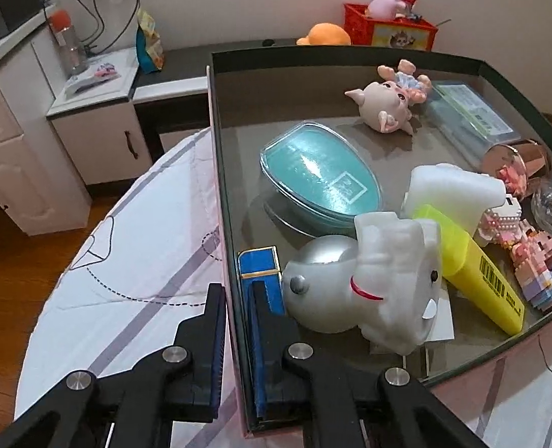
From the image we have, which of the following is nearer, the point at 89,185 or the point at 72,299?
the point at 72,299

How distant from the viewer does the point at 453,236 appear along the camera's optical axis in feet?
0.427

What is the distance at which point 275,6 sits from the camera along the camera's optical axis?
971 mm

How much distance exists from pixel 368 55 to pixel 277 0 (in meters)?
1.003

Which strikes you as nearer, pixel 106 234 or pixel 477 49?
pixel 106 234

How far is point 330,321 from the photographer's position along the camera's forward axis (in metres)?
0.117

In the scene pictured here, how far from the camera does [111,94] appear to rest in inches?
30.31

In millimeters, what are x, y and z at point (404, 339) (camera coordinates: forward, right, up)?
(99, 46, -40)

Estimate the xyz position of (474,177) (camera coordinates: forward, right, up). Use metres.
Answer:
(0.137, 0.103, 0.022)

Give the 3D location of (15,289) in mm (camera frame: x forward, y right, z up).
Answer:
(837, -941, -258)

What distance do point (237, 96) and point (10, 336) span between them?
3.660 ft

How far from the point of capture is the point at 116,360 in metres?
0.128

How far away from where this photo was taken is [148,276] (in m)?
0.158

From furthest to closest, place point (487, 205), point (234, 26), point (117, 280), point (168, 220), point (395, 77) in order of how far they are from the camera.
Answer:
1. point (234, 26)
2. point (395, 77)
3. point (168, 220)
4. point (117, 280)
5. point (487, 205)

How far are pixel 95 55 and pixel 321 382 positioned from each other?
1.309 m

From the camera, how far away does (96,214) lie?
1043 millimetres

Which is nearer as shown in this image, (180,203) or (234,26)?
(180,203)

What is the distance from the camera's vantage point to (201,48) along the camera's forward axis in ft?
3.331

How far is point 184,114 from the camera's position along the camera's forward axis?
0.908 metres

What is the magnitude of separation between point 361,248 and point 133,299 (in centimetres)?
11.7

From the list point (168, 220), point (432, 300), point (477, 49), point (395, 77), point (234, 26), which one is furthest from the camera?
point (477, 49)

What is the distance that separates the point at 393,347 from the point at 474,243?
7.1 centimetres

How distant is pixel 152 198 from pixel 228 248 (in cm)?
10.5
